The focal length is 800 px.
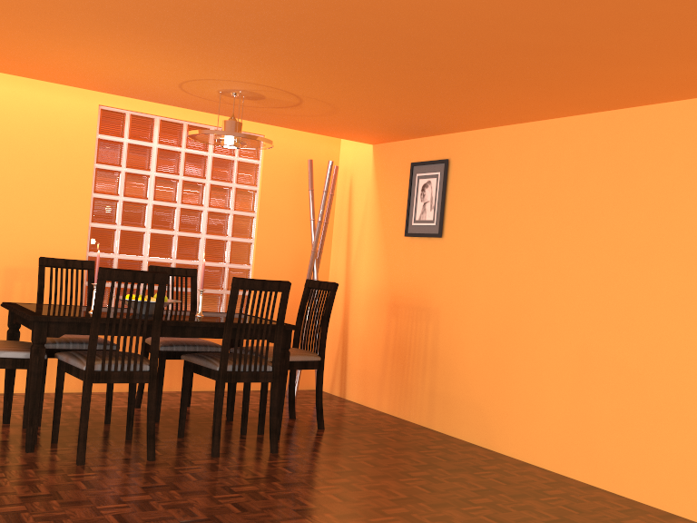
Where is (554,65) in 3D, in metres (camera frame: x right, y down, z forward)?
(0.78, -0.74, 3.02)

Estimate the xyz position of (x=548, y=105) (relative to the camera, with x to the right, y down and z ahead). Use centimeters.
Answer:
(93, -72, 370)

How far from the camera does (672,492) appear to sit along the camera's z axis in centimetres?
322

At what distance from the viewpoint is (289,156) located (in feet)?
18.2

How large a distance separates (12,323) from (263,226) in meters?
1.95

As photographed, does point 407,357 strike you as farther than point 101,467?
Yes

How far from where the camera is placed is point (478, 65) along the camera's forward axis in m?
3.13

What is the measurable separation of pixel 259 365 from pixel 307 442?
549mm

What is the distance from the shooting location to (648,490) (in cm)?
332

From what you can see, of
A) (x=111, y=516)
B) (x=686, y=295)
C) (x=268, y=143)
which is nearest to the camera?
(x=111, y=516)

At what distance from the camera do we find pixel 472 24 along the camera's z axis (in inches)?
104

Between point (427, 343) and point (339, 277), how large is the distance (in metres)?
1.11

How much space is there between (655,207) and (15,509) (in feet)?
8.96

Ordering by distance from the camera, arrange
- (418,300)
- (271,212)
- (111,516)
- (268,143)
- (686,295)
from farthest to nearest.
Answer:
(271,212)
(418,300)
(268,143)
(686,295)
(111,516)

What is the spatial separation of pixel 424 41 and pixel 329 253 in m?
2.97

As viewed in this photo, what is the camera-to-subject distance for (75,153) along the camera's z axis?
4.81 m

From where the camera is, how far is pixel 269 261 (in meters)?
5.49

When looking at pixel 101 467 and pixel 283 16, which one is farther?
pixel 101 467

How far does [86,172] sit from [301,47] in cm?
221

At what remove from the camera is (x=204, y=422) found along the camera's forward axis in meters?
4.29

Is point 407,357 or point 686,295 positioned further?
point 407,357

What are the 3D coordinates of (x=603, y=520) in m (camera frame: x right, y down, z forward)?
(0.98, 1.00, 3.04)

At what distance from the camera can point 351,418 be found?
15.6ft
